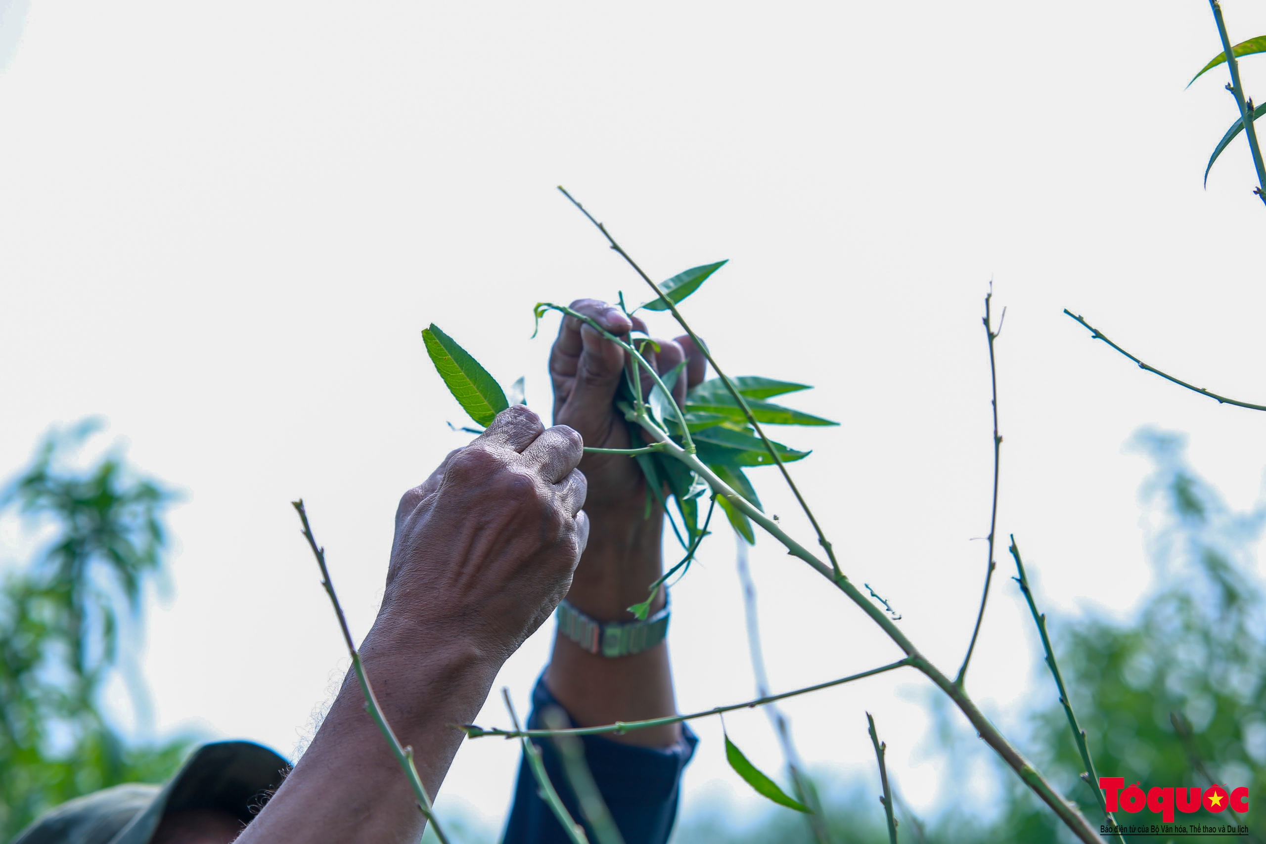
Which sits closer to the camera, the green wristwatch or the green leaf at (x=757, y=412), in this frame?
the green leaf
